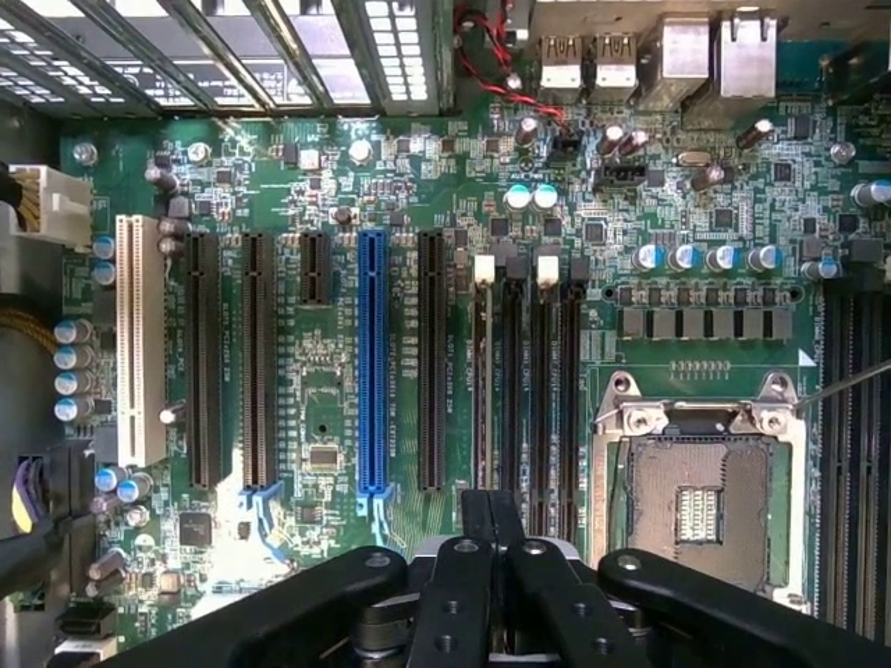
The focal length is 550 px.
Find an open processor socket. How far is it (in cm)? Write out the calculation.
Location: (696, 505)
Endpoints: (595, 491), (805, 491)
Span in pixels = 805 − 595 = 210 px
Physical span ≈ 7.6 cm
Distance = focal length × physical span / span in pixels = 550 × 7.6 / 210 = 19.9 cm
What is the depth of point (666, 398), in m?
0.19
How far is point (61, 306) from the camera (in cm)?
19.9
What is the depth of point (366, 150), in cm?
19.5
